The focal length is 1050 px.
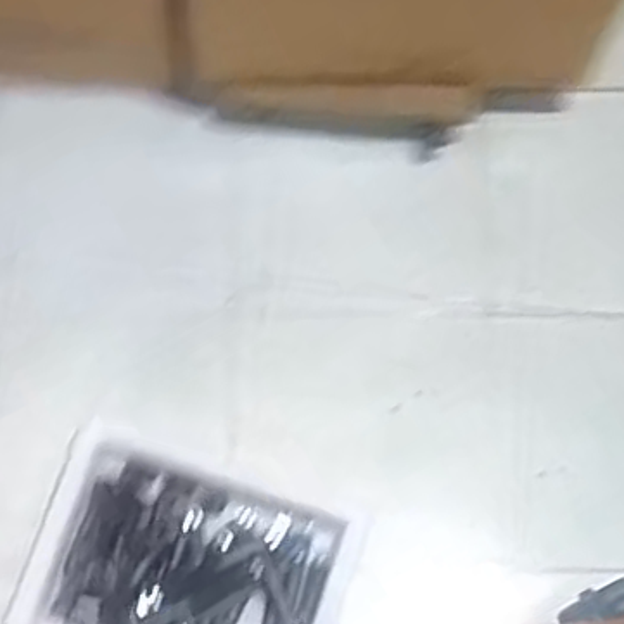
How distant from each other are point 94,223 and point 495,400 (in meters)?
0.704

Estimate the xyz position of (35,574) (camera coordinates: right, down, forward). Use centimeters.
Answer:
(-40.0, 37.9, 146.6)

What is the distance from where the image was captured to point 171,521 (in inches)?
58.70

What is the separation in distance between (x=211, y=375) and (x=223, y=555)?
32.7 cm

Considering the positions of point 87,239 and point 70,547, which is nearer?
point 70,547

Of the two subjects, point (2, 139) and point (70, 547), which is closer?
point (70, 547)

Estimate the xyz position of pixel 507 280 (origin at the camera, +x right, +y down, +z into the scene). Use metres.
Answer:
(0.325, -0.048, 1.809)

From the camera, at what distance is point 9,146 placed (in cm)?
176.1

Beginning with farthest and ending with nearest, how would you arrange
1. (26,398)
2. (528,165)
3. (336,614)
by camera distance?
(528,165), (26,398), (336,614)

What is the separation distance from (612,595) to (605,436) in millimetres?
979

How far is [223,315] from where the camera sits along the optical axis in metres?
1.666

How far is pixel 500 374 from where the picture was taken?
5.374ft

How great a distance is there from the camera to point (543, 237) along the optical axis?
1800 mm

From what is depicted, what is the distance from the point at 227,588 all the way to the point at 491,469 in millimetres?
448

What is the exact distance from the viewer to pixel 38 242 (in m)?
1.708

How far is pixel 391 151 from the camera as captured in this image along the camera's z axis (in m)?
1.802

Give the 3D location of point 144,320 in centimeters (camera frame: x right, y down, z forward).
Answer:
(-27.8, 1.5, 173.3)

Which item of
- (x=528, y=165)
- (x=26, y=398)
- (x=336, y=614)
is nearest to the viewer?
(x=336, y=614)

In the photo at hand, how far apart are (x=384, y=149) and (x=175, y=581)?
79.9 centimetres

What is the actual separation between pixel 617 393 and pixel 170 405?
69.9cm

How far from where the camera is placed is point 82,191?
1.749 metres

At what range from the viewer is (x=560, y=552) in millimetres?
1576
